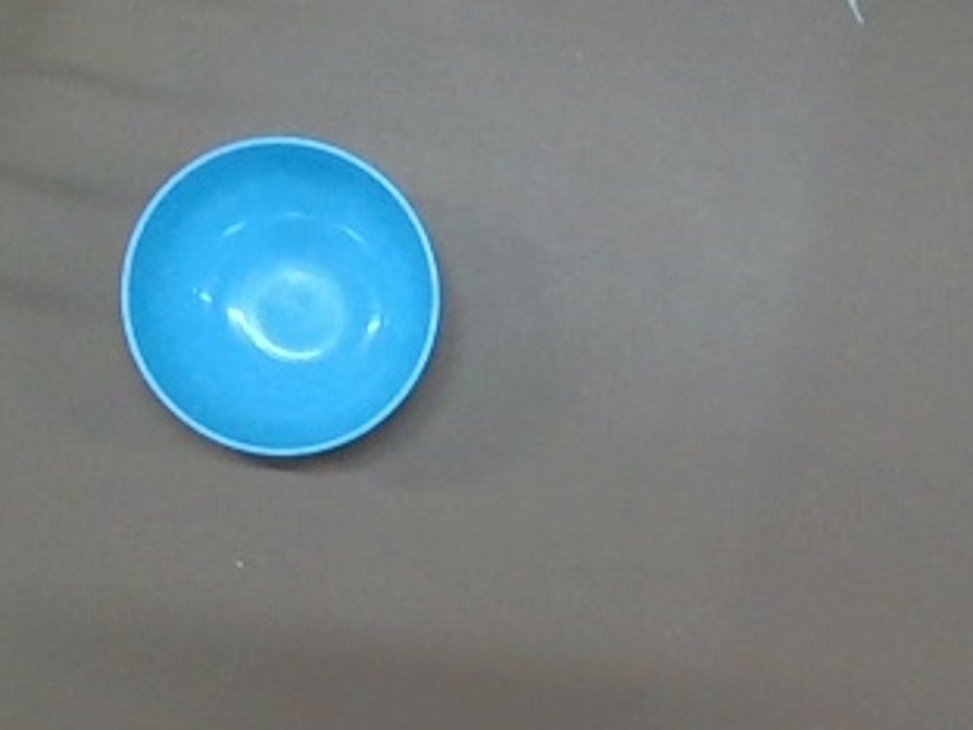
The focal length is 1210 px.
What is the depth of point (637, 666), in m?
0.584
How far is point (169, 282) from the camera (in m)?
0.533
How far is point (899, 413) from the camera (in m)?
0.582
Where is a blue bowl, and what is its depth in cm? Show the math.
Location: (279, 266)
Opposite edges: (123, 296), (438, 296)
Apparent size = 438 − 123 = 315 px
Actual size ≈ 13.6 cm
Distance from the camera = focal length × actual size ÷ apparent size = 1210 × 13.6 ÷ 315 = 52.2 cm
